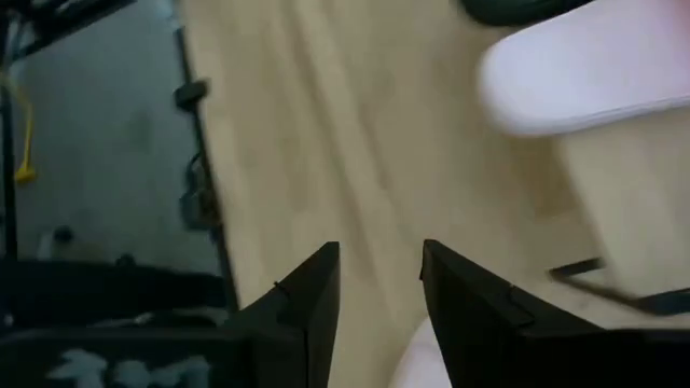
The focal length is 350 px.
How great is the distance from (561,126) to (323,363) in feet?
0.750

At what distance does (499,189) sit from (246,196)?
0.330 meters

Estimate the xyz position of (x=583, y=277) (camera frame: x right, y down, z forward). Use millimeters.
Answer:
(246, 85, 357)

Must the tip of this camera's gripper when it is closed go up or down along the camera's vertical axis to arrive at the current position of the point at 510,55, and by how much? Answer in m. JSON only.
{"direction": "up", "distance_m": 0.116}

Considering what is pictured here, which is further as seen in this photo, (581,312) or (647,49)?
(581,312)

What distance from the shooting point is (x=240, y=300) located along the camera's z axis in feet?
1.544

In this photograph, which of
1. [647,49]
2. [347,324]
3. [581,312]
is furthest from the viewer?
[347,324]

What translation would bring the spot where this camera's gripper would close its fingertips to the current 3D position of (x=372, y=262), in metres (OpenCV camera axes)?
(0.021, 0.063, 0.316)

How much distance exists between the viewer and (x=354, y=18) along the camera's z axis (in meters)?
0.483

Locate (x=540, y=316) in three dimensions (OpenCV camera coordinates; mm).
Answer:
(34, 21, 61)

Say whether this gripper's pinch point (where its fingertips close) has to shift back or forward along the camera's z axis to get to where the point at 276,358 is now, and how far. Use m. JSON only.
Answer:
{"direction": "back", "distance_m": 0.068}

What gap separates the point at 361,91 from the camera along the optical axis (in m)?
0.463

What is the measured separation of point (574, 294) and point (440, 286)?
1.157 ft

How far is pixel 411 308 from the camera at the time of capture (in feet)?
1.325

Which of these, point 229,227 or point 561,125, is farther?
point 229,227

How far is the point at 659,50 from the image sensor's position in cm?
21.4

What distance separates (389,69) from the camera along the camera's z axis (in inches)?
17.94

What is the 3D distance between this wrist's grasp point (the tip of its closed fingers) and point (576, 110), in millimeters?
199

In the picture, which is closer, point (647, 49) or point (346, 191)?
point (647, 49)

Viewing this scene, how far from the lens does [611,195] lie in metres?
0.260

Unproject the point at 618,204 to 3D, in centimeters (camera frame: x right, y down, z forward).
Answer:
(20.5, 0.7, 25.9)

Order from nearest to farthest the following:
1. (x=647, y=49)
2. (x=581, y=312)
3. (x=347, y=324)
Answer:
(x=647, y=49) → (x=581, y=312) → (x=347, y=324)

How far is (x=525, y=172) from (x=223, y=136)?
410mm

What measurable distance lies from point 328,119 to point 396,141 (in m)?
0.100

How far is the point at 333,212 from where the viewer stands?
449 mm

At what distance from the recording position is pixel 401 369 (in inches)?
14.69

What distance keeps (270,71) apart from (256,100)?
0.156 ft
